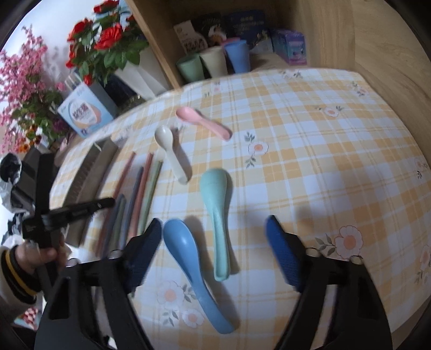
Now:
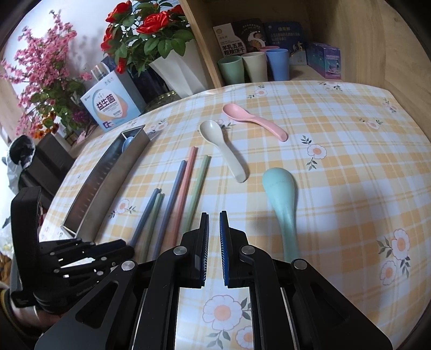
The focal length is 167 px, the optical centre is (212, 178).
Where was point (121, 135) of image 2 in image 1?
[94, 144]
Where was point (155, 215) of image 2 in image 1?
[120, 217]
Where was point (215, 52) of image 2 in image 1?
[173, 53]
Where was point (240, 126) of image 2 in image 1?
[191, 128]
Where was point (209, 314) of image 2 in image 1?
[161, 296]
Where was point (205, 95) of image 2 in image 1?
[165, 98]
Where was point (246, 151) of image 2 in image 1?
[192, 153]
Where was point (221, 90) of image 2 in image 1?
[180, 90]
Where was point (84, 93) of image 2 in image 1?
[60, 103]
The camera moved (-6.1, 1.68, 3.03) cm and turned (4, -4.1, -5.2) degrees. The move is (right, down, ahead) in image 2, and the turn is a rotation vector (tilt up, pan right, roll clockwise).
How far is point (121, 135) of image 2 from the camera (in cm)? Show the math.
Same point in image 1: (94, 144)
Lens distortion: too large to triangulate
Depth ~ 37.2 cm
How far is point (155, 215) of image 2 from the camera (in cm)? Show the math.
Same point in image 1: (120, 217)
Lens distortion: too large to triangulate
Depth ~ 21.8 cm
